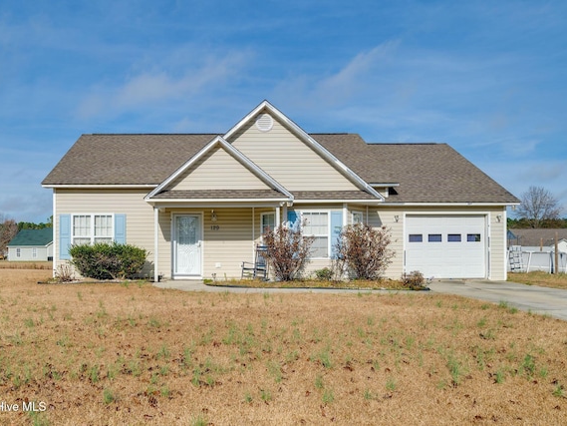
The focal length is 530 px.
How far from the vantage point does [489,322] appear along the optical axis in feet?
34.4

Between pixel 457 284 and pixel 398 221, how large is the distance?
3.26 meters

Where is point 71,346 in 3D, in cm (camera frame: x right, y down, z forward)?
(-334, 210, 831)

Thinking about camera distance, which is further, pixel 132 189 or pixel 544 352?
pixel 132 189

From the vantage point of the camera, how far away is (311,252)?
61.0 feet

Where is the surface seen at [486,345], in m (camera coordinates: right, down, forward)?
(3.29, 2.14, 8.67)

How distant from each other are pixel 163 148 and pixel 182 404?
707 inches

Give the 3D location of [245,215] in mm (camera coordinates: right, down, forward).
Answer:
(-1372, 107, 19229)

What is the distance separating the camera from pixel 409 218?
20.4 meters

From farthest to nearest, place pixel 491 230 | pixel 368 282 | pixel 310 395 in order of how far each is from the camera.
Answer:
1. pixel 491 230
2. pixel 368 282
3. pixel 310 395

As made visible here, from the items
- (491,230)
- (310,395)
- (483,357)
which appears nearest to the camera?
(310,395)

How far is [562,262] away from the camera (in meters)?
27.6

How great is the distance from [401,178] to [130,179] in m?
10.7

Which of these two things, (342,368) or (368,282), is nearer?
(342,368)

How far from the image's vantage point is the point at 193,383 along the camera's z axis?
21.8 ft

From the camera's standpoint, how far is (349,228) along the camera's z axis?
1848 cm

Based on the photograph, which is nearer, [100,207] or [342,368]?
[342,368]

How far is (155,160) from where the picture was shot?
70.5 ft

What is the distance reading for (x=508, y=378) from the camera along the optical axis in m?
7.04

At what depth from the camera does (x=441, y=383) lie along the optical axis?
22.1ft

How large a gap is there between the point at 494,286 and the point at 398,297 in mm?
5616

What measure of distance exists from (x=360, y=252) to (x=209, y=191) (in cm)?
557

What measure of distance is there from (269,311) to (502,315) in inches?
194
